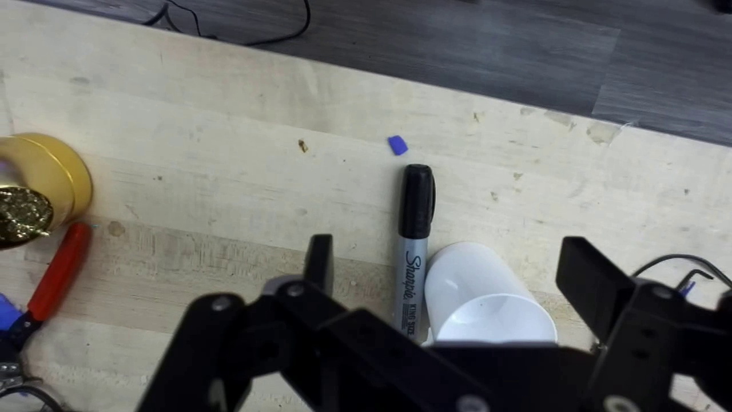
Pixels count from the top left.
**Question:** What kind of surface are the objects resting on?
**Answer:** A light wooden tabletop

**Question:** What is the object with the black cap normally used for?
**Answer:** It is normally used for writing or drawing marks.

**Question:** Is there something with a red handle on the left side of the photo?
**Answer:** Yes, a tool with a red handle is on the left side.

**Question:** What's the range from the camera to the point @ <474, 280>? Report lengths in inches.
**Answer:** 10.1 inches

